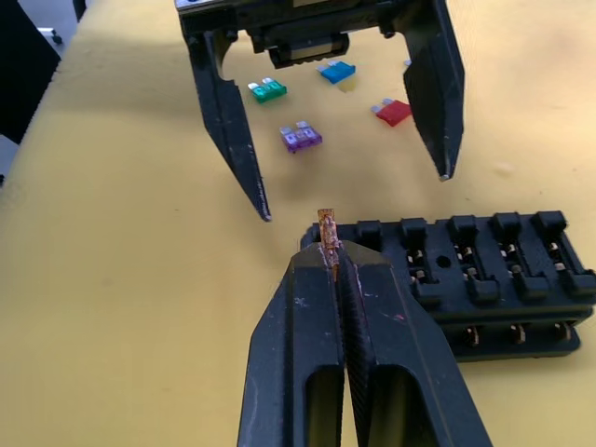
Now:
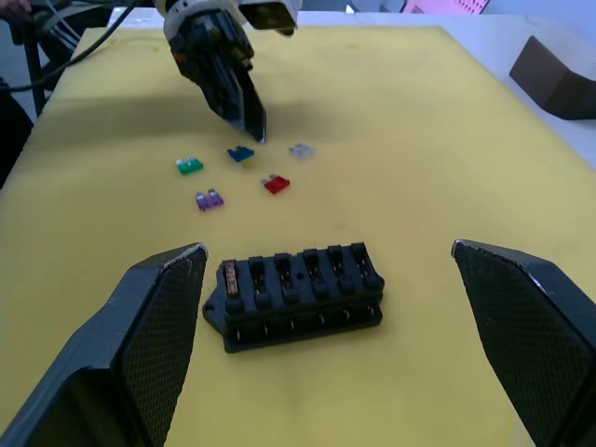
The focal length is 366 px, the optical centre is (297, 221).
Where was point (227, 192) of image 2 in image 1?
[323, 125]
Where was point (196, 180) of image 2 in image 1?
[279, 110]
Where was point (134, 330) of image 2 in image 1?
on the gripper
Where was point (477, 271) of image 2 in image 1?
on the gripper
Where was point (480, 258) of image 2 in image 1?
on the gripper
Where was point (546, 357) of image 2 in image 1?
on the gripper
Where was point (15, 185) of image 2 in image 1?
[47, 125]
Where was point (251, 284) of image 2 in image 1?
hidden
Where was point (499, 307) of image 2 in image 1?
on the gripper
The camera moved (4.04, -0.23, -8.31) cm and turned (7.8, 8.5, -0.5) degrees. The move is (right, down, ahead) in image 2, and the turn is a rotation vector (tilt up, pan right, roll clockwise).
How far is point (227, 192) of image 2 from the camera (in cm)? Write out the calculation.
Same point in image 1: (323, 125)
Lens distortion: small
Without the rotation = (323, 125) rotated by (-7.8, -8.5, 0.5) degrees = (269, 177)
Shift in x = 269 − 227 = 42 px
Pixels from centre = 269 − 297 = -28 px
Depth = (focal length × move right − pixels from centre × move ahead) ÷ shift = (366 × 4.04 − (-28) × (-8.31)) ÷ 42 = (1478.64 − 232.68) ÷ 42 = 1245.96 ÷ 42 = 29.7 cm
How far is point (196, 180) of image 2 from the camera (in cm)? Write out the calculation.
Same point in image 1: (279, 110)
Lens distortion: small
Without the rotation = (279, 110) rotated by (-7.8, -8.5, 0.5) degrees = (226, 161)
Shift in x = 226 − 196 = 30 px
Pixels from centre = 226 − 297 = -71 px
Depth = (focal length × move right − pixels from centre × move ahead) ÷ shift = (366 × 4.04 − (-71) × (-8.31)) ÷ 30 = (1478.64 − 590.01) ÷ 30 = 888.63 ÷ 30 = 29.6 cm
